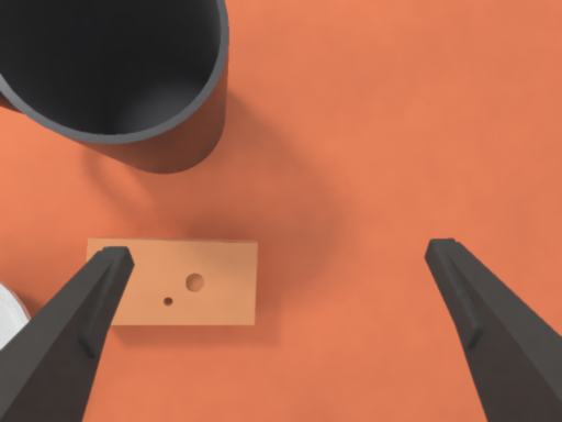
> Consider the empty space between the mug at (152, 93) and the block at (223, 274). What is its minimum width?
39 millimetres.
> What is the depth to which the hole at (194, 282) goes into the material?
5 millimetres.
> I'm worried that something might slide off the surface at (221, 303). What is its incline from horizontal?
0°.
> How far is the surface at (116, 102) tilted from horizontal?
0°.
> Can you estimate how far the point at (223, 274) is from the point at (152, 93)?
121 millimetres.
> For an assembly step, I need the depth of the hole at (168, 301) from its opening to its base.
5 millimetres.
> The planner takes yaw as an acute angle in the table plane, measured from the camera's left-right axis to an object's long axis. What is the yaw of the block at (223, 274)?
2°.
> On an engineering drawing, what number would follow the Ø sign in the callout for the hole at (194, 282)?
11 millimetres.
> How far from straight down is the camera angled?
8°.
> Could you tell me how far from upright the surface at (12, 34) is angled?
1°.
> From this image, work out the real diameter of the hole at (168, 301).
5 millimetres.
